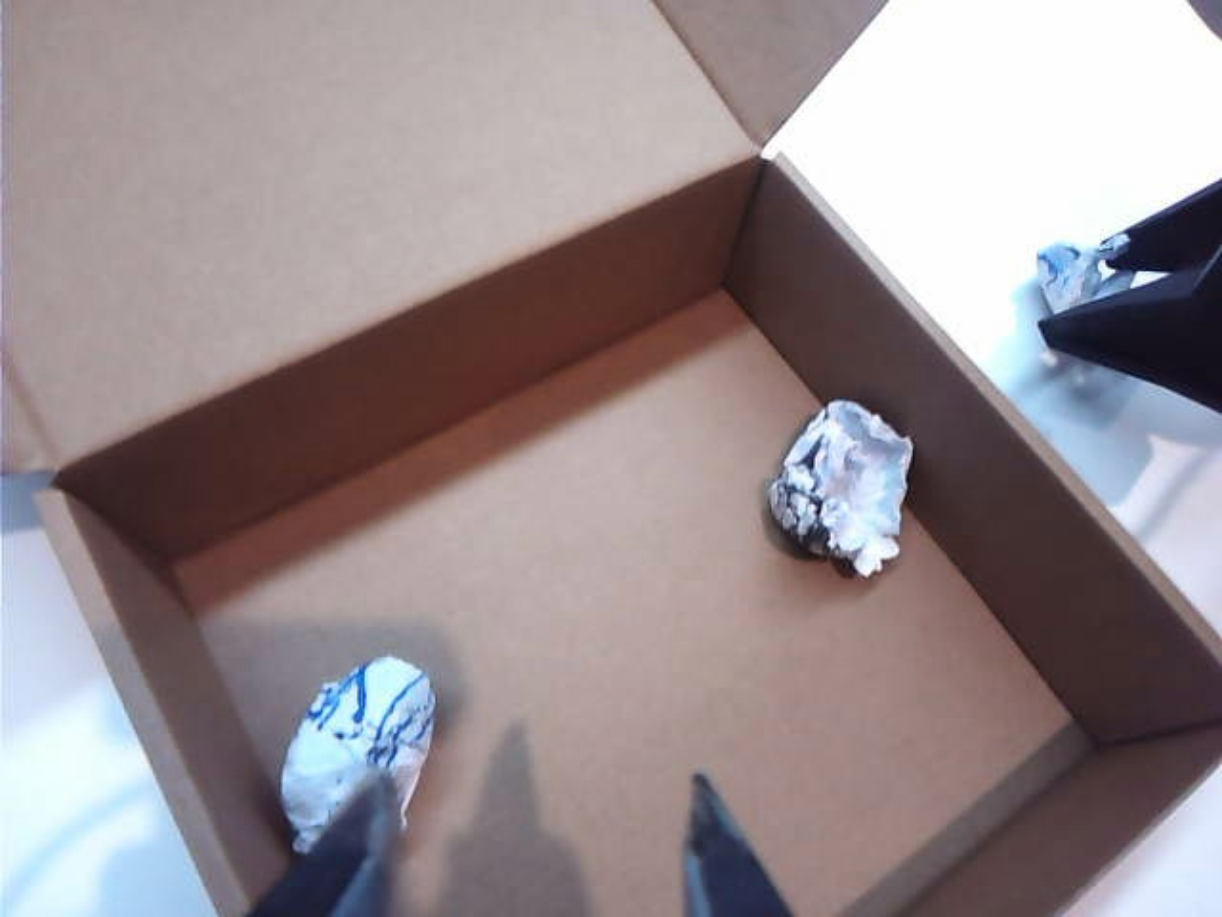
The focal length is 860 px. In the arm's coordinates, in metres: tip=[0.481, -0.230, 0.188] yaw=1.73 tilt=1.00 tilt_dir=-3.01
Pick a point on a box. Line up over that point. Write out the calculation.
Box: pixel (430, 325)
Going straight down, the gripper lands at: (553, 876)
Error right in the image ≈ -0.039 m
Error up in the image ≈ 0.124 m
Image right, in the arm's axes = (cos(yaw), sin(yaw)) = (cos(1.73), sin(1.73)) = (-0.159, 0.987)
Image up, in the arm's axes = (-sin(yaw), cos(yaw)) = (-0.987, -0.159)
Move = error right * image right + error up * image up = -0.039 * (-0.159, 0.987) + 0.124 * (-0.987, -0.159) = (-0.116, -0.058) m
Goal = tip + move = (0.481, -0.230) + (-0.116, -0.058) = (0.365, -0.288) m
Distance to move = sqrt((-0.116)^2 + (-0.058)^2) = 0.130 m
Lined up before moving (within 0.02 m)? 0.130 >= 0.02, so no
